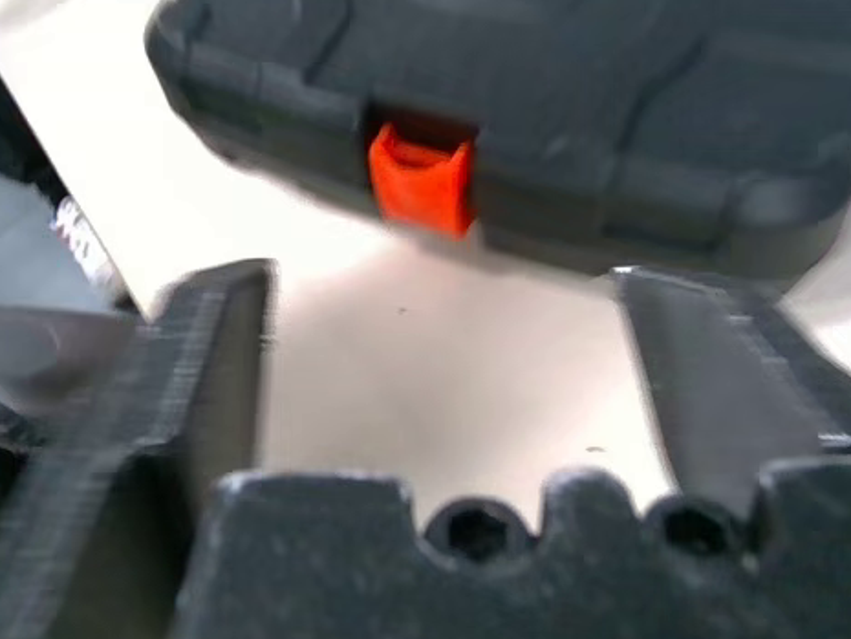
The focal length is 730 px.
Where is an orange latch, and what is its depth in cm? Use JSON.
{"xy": [418, 180], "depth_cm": 19.0}
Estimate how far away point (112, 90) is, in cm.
30.1
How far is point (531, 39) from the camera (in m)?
0.203
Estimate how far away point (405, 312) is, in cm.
22.9
